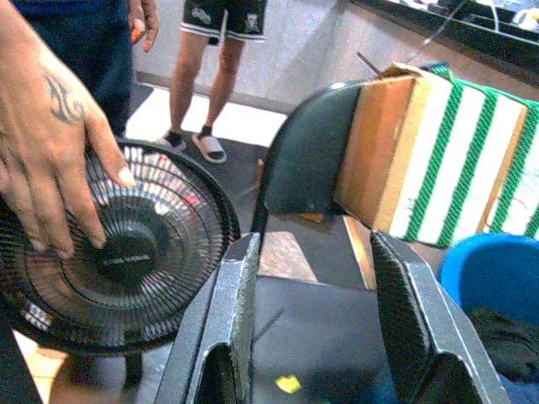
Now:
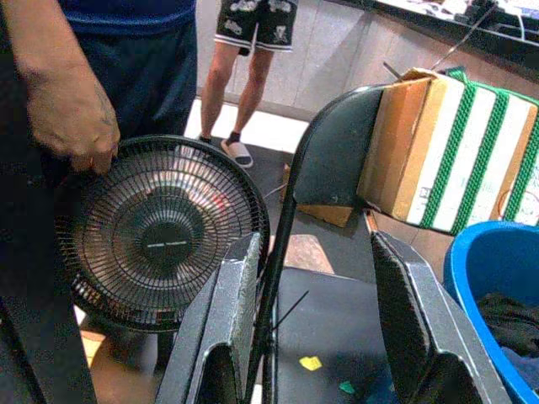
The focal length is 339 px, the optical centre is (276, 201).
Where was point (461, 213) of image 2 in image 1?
[447, 224]
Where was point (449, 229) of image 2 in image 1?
[435, 242]
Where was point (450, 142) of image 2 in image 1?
[436, 148]
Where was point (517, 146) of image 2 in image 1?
[507, 150]
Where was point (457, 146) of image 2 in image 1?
[443, 152]
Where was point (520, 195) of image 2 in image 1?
[508, 203]
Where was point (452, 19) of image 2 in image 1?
[426, 9]
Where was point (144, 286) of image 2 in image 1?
[102, 306]
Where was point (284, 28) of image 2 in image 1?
[255, 16]
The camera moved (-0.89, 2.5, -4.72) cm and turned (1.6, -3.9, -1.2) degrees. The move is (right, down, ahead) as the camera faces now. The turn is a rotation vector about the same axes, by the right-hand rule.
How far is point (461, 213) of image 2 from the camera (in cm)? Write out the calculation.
In image 1: (447, 224)
Lens distortion: small
Without the rotation = (447, 224) rotated by (-1.6, 3.9, 1.2) degrees = (477, 239)
Parallax in y = 239 - 213 = 26 px
Pixels from centre = 239 - 201 = 38 px
Depth = (focal length * move down - pixels from centre * move ahead) / parallax = (339 * 2.5 - 38 * (-4.72)) / 26 = (847.5 - (-179.36)) / 26 = 1026.86 / 26 = 39.5 cm
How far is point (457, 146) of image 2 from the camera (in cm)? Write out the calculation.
In image 1: (443, 152)
Lens distortion: small
Without the rotation = (443, 152) rotated by (-1.6, 3.9, 1.2) degrees = (473, 164)
Parallax in y = 164 - 146 = 18 px
Pixels from centre = 164 - 201 = -37 px
Depth = (focal length * move down - pixels from centre * move ahead) / parallax = (339 * 2.5 - (-37) * (-4.72)) / 18 = (847.5 - 174.64) / 18 = 672.86 / 18 = 37.4 cm
